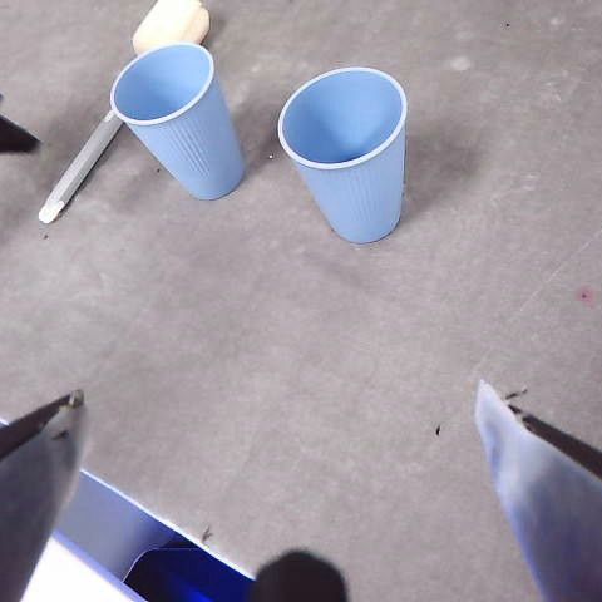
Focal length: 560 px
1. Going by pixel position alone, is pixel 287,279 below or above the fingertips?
Above.
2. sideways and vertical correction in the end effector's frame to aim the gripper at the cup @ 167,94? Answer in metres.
Left: 0.097 metres, then up: 0.061 metres.
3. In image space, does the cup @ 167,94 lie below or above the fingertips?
Above.
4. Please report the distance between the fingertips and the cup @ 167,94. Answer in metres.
0.387 metres.
